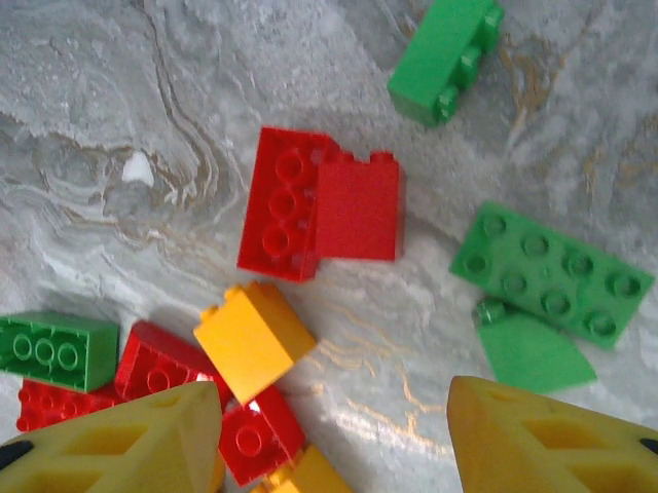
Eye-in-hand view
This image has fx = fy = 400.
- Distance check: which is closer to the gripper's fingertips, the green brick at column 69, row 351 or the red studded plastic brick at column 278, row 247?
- The red studded plastic brick
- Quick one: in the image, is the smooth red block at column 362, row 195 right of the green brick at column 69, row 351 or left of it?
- Right
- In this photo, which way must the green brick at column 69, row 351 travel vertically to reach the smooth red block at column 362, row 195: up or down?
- Up
